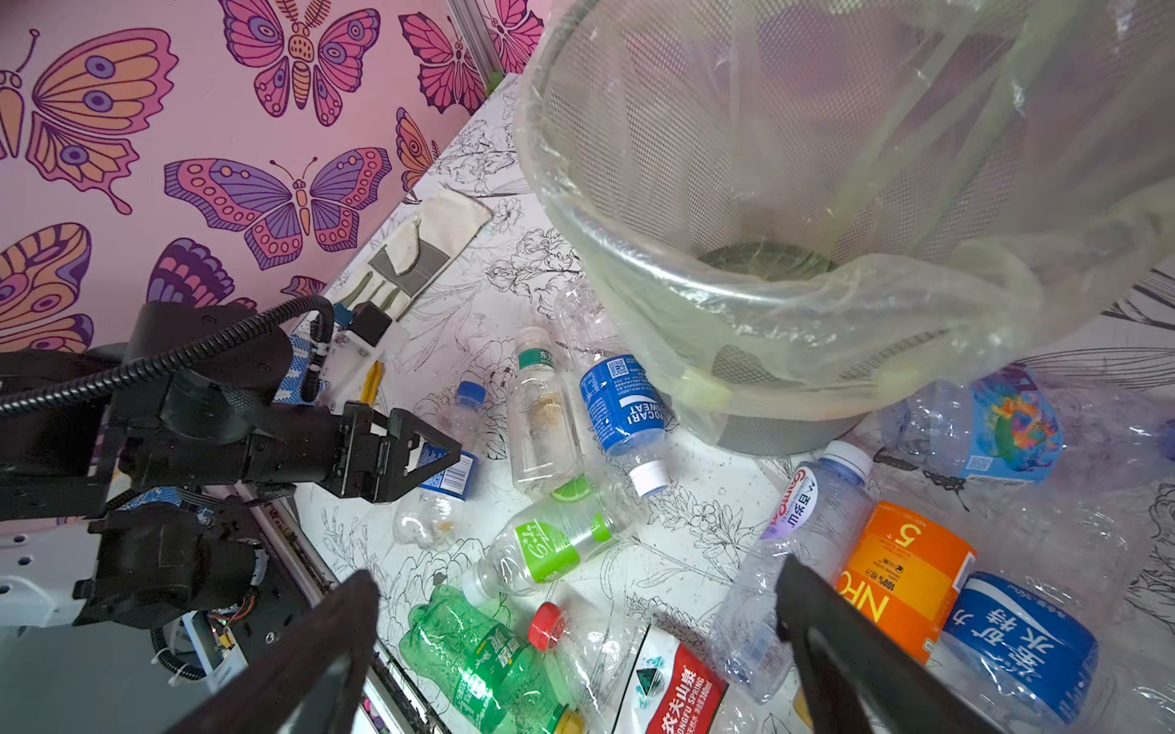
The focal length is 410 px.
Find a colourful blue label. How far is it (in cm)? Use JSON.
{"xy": [1005, 622], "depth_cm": 24.7}
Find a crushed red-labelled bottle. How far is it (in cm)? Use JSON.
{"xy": [642, 686], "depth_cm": 30.6}
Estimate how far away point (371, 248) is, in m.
0.650
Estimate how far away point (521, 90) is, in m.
0.212
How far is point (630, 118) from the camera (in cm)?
28.3
